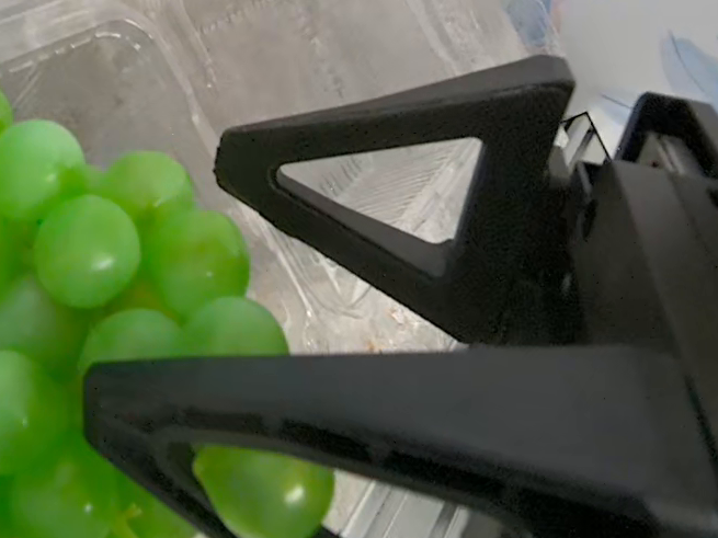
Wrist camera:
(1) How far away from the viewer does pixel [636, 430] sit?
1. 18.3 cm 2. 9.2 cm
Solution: 2
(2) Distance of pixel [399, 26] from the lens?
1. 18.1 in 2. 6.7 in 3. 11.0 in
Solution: 1
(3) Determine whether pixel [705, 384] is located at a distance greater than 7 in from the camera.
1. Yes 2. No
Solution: 2
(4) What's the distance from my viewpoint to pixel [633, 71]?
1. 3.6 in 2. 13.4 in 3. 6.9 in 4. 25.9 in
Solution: 4
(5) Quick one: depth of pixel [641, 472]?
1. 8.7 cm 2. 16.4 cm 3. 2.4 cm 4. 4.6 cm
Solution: 1
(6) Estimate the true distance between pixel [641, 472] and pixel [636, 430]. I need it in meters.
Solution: 0.006 m
